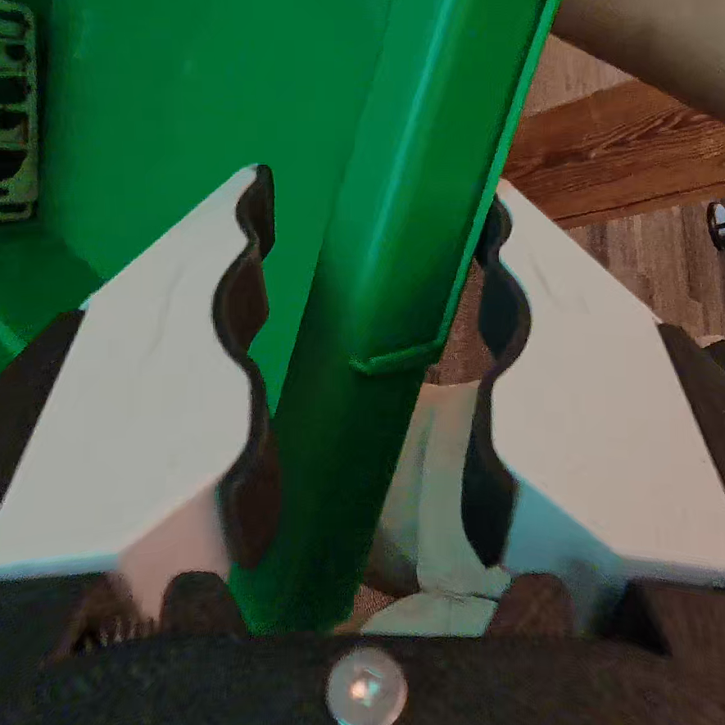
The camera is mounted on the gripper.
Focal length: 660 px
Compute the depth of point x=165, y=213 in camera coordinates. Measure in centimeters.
21.9
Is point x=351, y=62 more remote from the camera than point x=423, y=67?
Yes
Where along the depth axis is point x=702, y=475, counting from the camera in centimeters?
7.4
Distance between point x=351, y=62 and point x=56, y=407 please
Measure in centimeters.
12.1
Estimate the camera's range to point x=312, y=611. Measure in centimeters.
14.5
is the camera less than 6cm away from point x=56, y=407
No
